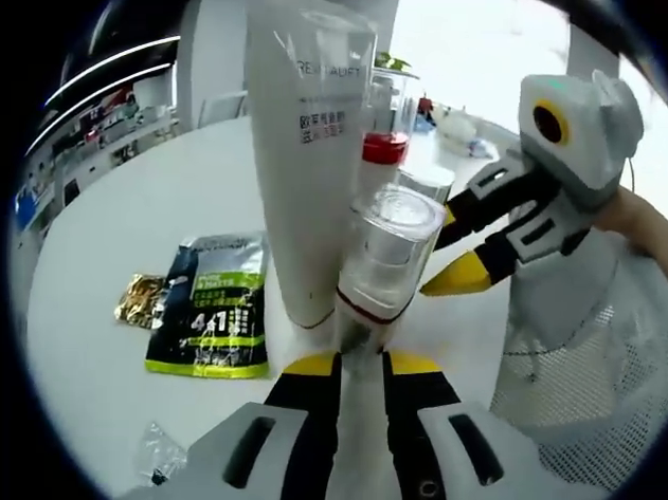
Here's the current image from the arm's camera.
Which is the more distant of the point at <349, 156> and the point at <467, 234>? Return JSON. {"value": "point at <467, 234>"}
Of the point at <237, 245> and the point at <413, 242>, which sits deeper in the scene? Return JSON. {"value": "point at <237, 245>"}
What is the distance between the camera and the point at <302, 299>? Answer in m. Return JSON. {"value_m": 0.113}
The point at <438, 267> closer than 0.53 m to the lens? Return JSON. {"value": true}
I want to know how far the point at <182, 170> is from the camera. Answer in m. Return JSON. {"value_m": 0.395}
